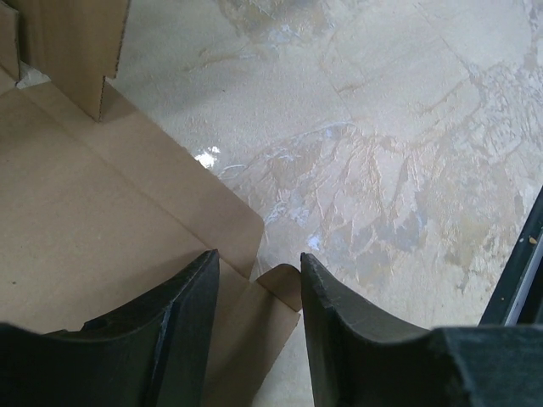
Let me know the depth of point (121, 186). Give it in mm. Answer: 144 millimeters
Out of point (157, 343) and point (489, 181), which is closer in? Answer: point (157, 343)
Tell me the depth offset from point (317, 315) to point (24, 96). Give it in mm. Answer: 45 millimeters
Give me the depth of point (104, 204). Give it in mm. Answer: 139 millimeters
What is the distance between the camera and point (232, 167) in mm? Answer: 170 millimeters
How far apart, point to point, are point (121, 186) and point (489, 181) in mm? Answer: 263 millimeters
I'd like to know the distance between point (157, 343) and point (104, 204). Give it in mm. Answer: 89 millimeters
need distance point (232, 167) to point (317, 315)
Give it in mm. Answer: 99 millimeters
